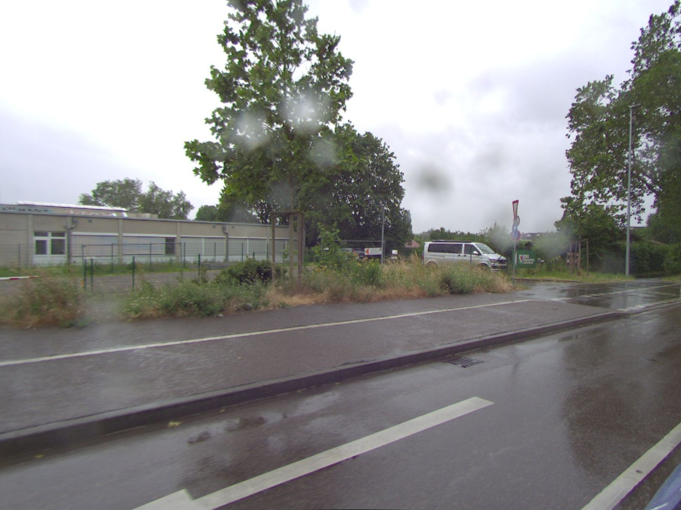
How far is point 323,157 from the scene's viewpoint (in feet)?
29.1

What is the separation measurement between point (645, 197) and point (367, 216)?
79.0 ft

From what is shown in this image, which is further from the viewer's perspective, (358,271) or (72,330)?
(358,271)

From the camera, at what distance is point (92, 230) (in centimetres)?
3481

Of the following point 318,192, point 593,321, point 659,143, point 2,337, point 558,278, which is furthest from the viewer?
point 318,192

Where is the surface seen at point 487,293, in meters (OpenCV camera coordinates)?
(4.46, 1.10, 12.64)

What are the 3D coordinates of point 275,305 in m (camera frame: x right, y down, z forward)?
(-1.35, 1.01, 8.91)

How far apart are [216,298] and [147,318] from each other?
1.28 metres

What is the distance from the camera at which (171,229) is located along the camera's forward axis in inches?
1535

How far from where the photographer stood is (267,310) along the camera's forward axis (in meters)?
8.48

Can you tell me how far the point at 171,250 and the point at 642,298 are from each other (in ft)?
118

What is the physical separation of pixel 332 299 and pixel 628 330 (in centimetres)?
622

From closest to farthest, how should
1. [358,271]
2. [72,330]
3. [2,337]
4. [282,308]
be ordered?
[2,337]
[72,330]
[282,308]
[358,271]

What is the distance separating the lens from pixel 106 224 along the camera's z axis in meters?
35.5

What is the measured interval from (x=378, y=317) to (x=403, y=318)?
1.87ft

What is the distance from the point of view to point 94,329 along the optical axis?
21.5 ft

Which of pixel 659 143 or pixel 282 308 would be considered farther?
pixel 659 143

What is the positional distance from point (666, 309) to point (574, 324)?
194 inches

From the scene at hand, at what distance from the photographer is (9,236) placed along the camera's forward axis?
31.4 metres

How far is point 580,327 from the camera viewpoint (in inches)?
336

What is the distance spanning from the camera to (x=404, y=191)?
177ft

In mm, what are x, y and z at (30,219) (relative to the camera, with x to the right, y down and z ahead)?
(-22788, -2522, 32121)

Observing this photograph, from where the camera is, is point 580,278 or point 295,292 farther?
point 580,278
